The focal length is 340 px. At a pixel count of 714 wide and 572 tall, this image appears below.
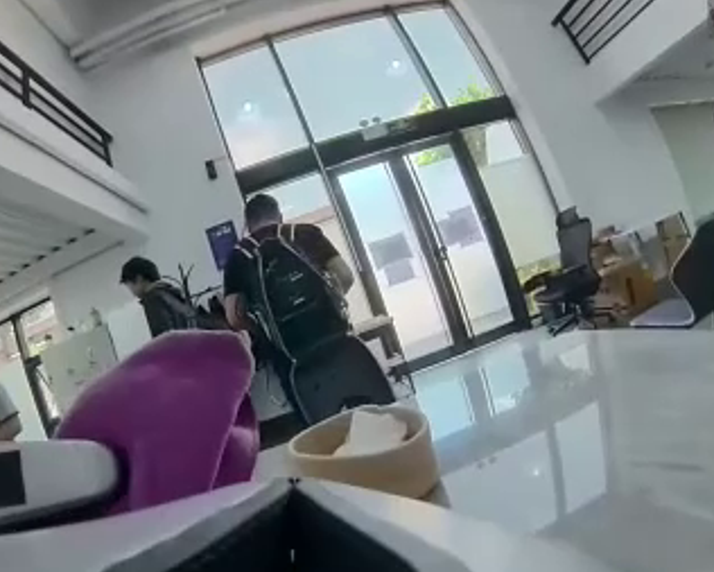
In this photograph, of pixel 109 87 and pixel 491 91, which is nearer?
pixel 109 87

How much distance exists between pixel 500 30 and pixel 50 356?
20.961 feet

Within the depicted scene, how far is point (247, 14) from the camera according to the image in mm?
3408

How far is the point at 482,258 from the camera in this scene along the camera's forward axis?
3.869 meters

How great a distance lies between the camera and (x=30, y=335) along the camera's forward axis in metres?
2.940

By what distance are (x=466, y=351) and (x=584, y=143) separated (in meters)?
2.914

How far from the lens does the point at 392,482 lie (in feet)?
1.216

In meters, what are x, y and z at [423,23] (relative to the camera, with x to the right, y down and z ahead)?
(1.028, -3.599, 4.203)

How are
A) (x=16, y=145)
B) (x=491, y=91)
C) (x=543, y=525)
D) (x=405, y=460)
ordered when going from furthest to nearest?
(x=491, y=91) → (x=16, y=145) → (x=405, y=460) → (x=543, y=525)

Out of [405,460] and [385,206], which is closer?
[405,460]

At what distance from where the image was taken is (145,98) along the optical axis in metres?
3.222

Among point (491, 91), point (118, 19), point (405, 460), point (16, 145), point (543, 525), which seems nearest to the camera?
point (543, 525)

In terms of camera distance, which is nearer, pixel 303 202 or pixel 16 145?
pixel 16 145

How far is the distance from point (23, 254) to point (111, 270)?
3.304 ft

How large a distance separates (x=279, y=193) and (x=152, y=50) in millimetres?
2482

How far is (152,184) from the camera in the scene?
10.321 feet

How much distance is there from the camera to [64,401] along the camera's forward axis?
2.386 metres

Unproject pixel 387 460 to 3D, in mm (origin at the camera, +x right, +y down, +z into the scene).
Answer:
(40, 198, 367)

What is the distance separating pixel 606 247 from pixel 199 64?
16.787 ft

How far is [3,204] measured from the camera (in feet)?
5.837

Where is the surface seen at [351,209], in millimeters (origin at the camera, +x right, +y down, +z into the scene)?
(-51, -844, 3761)

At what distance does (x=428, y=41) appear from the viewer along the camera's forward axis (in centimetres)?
416.7

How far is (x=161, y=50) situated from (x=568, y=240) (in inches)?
195.07
